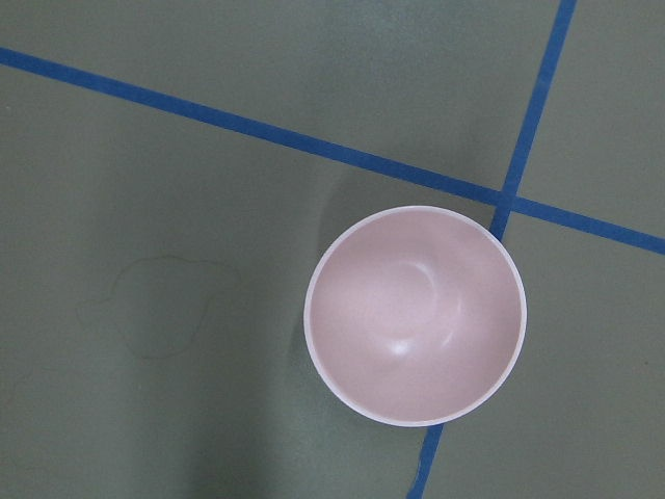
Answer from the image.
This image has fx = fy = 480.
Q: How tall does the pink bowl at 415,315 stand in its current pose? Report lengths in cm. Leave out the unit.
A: 5.6
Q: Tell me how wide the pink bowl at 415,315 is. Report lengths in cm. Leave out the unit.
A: 12.4
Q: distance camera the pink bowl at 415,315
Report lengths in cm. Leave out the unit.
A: 31.4
